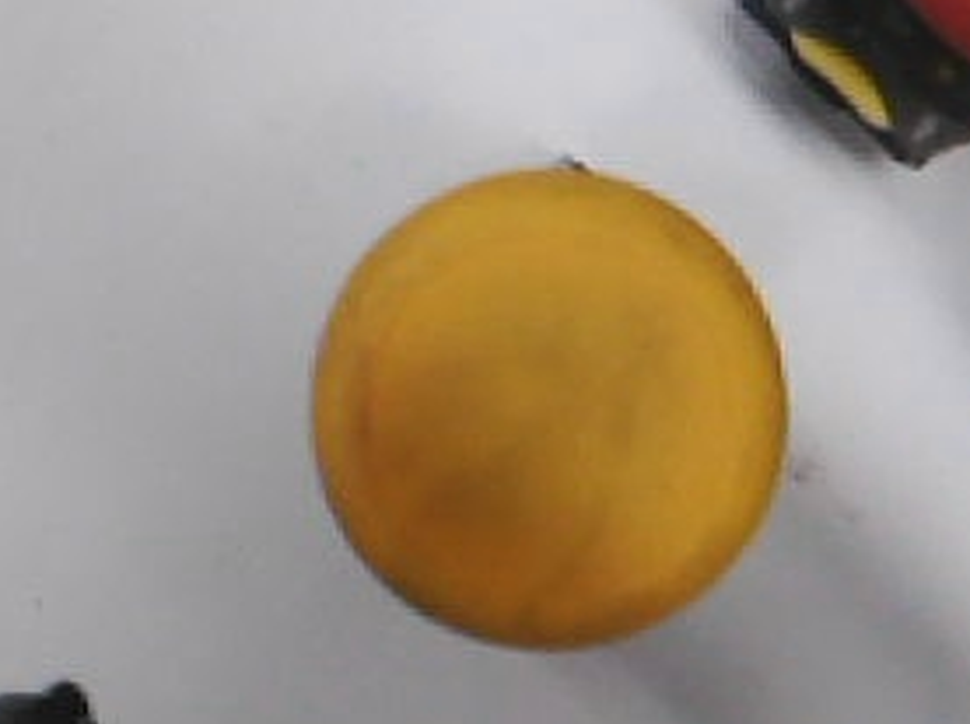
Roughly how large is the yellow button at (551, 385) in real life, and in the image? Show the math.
Real size ~ 3.8 cm
Opposite edges: (551, 169), (551, 645)
Apparent size = 645 - 169 = 476 px
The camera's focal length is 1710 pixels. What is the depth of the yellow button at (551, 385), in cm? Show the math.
Distance from the camera = focal length * real size / apparent size = 1710 * 3.8 / 476 = 13.7 cm
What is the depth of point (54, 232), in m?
0.204
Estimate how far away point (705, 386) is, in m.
0.135
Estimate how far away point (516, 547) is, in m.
0.135
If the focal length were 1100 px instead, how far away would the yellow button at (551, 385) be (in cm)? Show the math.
Distance from the camera = focal length * real size / apparent size = 1100 * 3.8 / 476 = 8.8 cm
